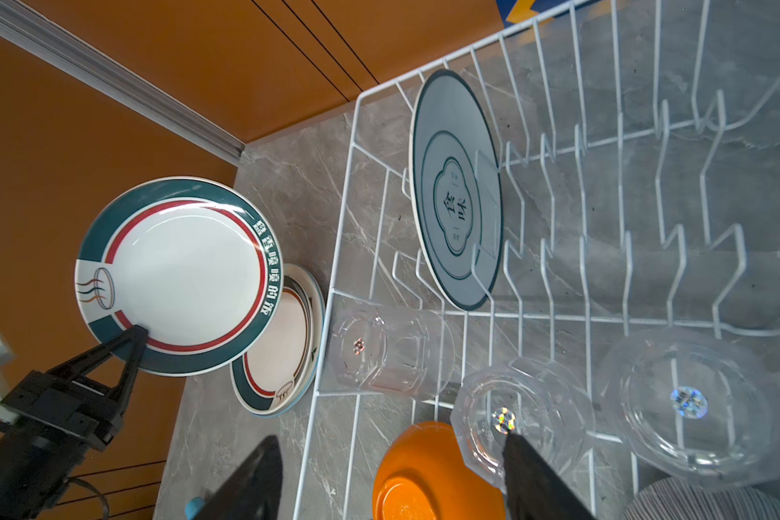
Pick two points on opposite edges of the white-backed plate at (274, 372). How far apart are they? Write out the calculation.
Physical span ≈ 18.6 cm
Edges: (250, 411), (318, 287)
Apparent span = √((318 − 250)² + (411 − 287)²) = 141 px
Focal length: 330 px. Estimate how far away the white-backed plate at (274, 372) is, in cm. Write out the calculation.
Depth = focal length × physical span / apparent span = 330 × 18.6 / 141 = 43.5 cm
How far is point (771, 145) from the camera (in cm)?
24.5
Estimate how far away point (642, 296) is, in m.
0.27
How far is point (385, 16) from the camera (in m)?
0.43
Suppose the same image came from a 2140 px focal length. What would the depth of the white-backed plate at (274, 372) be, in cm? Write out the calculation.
Depth = focal length × physical span / apparent span = 2140 × 18.6 / 141 = 282.3 cm
